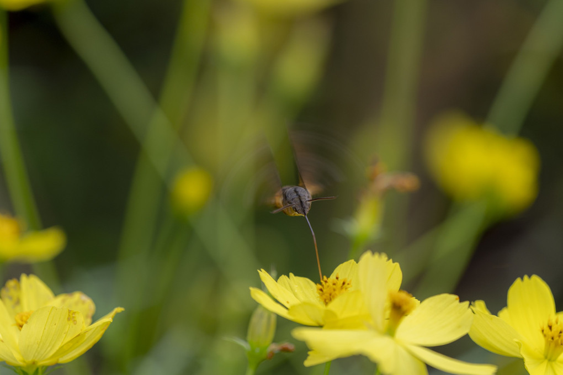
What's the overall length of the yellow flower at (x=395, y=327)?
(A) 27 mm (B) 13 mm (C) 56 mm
C
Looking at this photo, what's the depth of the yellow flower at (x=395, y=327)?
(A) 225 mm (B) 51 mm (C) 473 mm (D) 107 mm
A
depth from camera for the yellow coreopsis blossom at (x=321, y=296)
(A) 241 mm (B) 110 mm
A
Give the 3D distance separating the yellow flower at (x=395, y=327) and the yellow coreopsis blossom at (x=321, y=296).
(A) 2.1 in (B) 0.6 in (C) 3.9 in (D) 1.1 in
D
